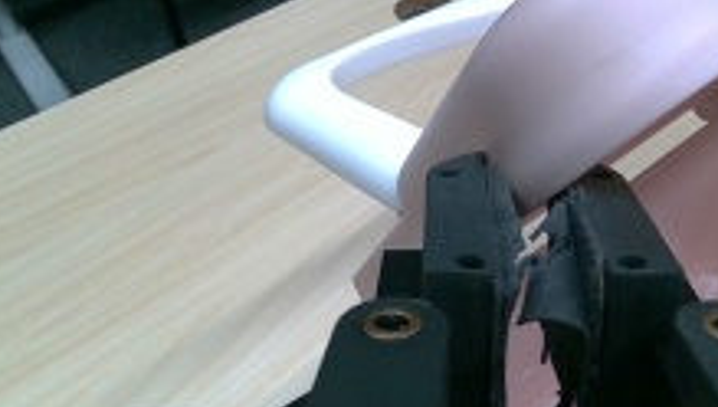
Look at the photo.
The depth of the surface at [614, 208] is 88 mm.
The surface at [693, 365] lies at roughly 64 mm from the camera.
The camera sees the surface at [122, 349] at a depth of 386 mm.
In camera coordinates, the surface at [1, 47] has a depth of 1654 mm.
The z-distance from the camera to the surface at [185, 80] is 534 mm.
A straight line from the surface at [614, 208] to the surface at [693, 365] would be 28 mm long.
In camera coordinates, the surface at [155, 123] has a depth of 505 mm.
